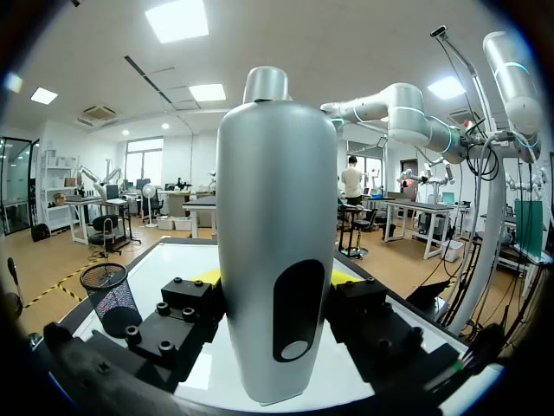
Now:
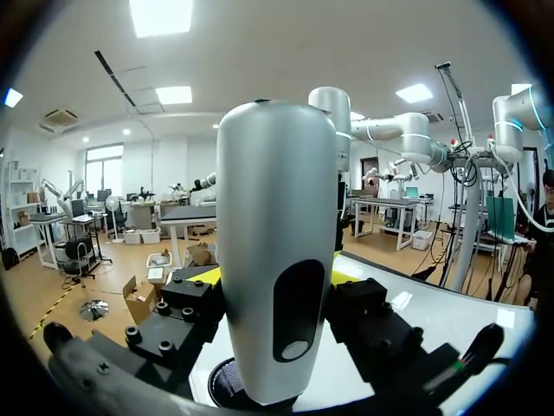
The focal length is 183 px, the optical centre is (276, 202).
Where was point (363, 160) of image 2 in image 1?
[403, 162]
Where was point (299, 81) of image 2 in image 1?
[328, 77]
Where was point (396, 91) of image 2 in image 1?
[427, 86]
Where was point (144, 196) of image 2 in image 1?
[181, 186]
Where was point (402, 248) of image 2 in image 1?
[429, 257]
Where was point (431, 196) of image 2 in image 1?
[468, 204]
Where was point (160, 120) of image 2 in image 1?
[197, 116]
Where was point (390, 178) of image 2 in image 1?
[425, 181]
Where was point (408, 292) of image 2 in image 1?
hidden
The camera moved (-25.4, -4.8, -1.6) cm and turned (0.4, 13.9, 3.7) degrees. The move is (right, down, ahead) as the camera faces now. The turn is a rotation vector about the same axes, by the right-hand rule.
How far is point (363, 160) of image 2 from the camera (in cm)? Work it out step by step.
Same point in image 1: (403, 162)
Lens distortion: too large to triangulate
Depth by eye ~ 571.8 cm
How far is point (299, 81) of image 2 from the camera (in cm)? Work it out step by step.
Same point in image 1: (328, 77)
Lens distortion: too large to triangulate
Depth by eye ~ 241.5 cm
